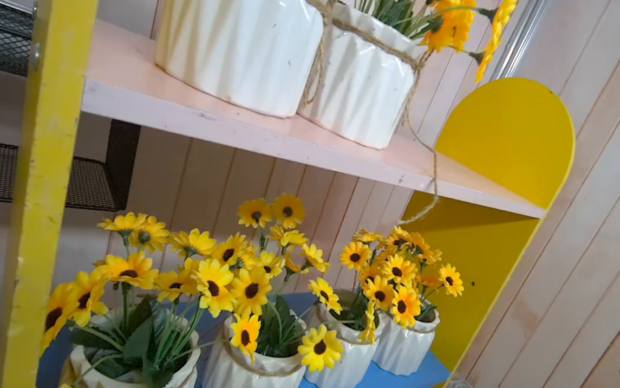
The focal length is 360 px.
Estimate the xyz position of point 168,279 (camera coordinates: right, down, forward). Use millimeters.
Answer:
(-105, 62, 289)

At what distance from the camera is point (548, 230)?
0.72 meters

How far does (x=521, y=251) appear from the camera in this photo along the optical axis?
446 mm

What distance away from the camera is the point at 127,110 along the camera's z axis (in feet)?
0.51

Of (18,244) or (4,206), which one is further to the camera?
(4,206)

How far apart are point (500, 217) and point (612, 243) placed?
0.36 meters

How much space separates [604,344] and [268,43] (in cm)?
79.1

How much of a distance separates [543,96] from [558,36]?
0.43m

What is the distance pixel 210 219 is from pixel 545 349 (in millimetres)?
706

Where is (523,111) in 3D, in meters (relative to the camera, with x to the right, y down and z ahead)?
(0.289, -0.103, 0.462)

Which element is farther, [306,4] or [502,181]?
[502,181]

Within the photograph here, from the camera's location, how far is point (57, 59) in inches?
5.45

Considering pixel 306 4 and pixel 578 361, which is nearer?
pixel 306 4

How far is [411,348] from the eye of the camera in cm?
45.3

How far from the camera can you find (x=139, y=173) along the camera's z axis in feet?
1.75

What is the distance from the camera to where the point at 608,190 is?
0.64 m

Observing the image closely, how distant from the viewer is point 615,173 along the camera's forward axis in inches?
24.81

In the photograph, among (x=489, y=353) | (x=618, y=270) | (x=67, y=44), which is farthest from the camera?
(x=489, y=353)

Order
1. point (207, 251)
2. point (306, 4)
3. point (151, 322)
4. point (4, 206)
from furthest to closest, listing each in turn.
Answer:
1. point (4, 206)
2. point (207, 251)
3. point (151, 322)
4. point (306, 4)

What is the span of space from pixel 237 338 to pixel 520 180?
0.40 m

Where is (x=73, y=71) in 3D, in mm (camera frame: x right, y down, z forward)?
(-82, -40, 142)

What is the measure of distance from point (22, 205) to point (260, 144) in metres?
0.10

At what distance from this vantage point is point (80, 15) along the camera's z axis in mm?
136
